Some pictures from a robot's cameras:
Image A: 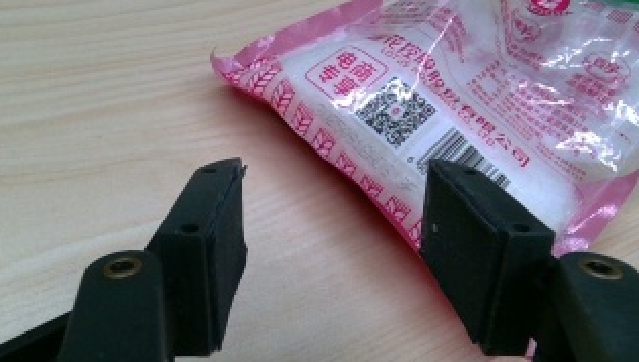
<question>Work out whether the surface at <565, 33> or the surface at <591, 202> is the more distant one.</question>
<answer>surface at <565, 33></answer>
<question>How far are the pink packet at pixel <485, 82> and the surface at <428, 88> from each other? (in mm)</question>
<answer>39</answer>
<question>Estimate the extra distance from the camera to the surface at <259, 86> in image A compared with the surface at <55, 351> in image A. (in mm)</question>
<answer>114</answer>
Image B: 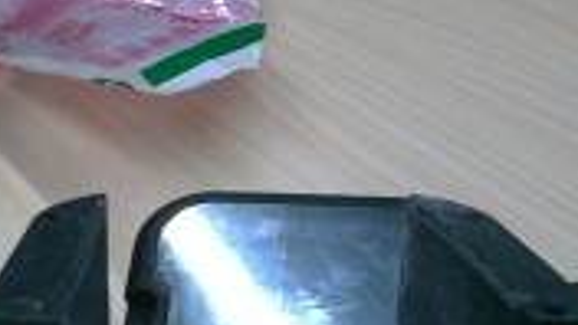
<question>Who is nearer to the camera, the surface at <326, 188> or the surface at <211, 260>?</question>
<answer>surface at <211, 260></answer>
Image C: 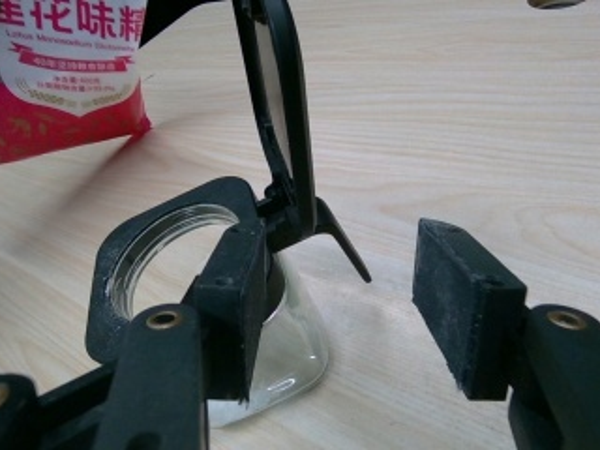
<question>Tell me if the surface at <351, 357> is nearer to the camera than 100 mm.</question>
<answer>No.</answer>
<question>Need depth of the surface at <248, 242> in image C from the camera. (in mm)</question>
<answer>89</answer>
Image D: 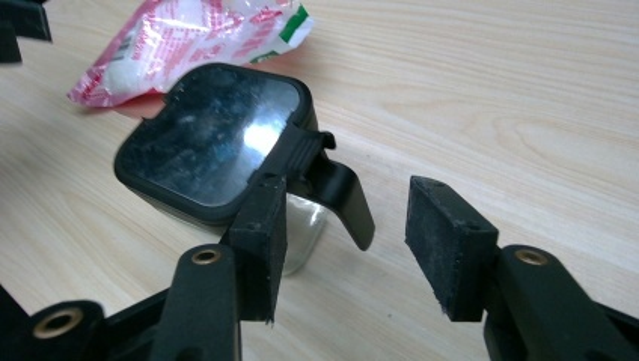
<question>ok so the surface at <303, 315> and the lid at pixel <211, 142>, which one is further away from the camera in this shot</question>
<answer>surface at <303, 315></answer>
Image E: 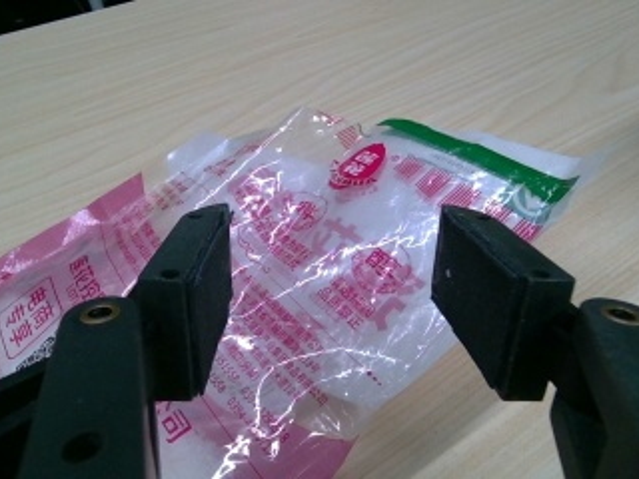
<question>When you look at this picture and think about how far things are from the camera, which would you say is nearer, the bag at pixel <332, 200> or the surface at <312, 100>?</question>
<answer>bag at pixel <332, 200></answer>
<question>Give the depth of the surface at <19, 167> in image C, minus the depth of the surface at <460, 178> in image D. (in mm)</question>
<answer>269</answer>
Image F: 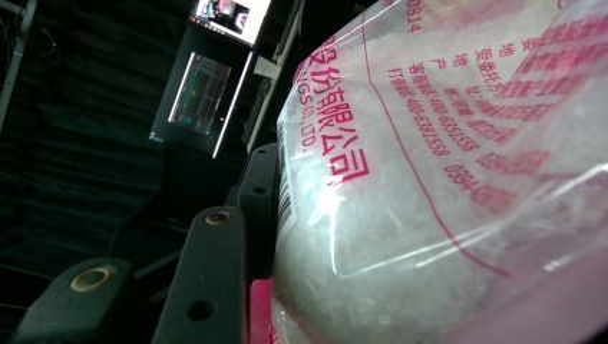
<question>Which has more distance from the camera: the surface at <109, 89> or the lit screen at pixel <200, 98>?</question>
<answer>surface at <109, 89></answer>
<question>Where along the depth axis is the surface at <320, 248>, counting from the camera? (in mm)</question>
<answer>76</answer>
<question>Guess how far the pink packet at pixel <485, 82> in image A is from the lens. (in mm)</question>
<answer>194</answer>
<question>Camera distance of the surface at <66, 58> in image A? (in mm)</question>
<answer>194</answer>
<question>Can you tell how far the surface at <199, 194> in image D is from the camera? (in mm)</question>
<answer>121</answer>
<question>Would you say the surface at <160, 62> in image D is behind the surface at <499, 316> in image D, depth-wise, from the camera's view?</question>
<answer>Yes.</answer>
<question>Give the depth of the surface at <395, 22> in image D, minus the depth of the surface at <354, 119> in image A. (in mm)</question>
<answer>123</answer>
